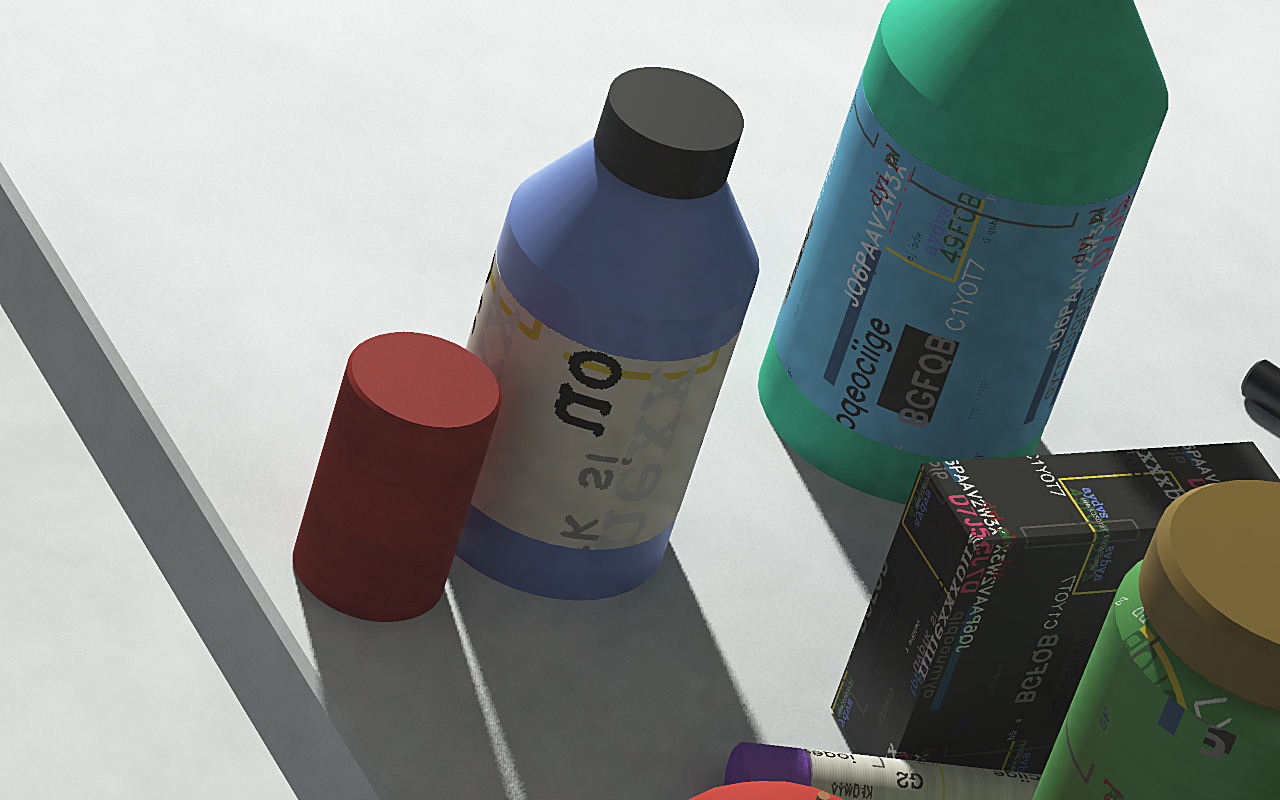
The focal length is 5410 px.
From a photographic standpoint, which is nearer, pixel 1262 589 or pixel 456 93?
pixel 1262 589

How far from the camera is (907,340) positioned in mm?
1234

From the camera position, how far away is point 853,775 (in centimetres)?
115.2

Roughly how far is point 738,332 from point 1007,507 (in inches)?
2.95

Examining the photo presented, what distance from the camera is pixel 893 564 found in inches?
45.86

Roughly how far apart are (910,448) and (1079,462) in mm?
91

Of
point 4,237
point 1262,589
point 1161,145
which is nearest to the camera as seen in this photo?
point 1262,589

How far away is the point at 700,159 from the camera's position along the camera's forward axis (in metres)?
1.145

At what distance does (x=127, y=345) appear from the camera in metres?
1.231

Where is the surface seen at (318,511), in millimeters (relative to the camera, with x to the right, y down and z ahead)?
(-69, 24, 1169)

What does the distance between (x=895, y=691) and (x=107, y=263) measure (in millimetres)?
220

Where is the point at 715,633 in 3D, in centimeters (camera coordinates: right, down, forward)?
(1.7, 5.2, 120.4)

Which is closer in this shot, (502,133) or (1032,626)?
(1032,626)

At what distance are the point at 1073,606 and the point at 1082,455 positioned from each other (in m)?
0.034

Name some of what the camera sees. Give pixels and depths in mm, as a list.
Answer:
- bottle (609, 340): 1156 mm

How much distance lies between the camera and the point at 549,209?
1.160 m

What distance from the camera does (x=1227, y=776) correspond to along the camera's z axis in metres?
1.016

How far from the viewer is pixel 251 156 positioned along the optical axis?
1.303 m
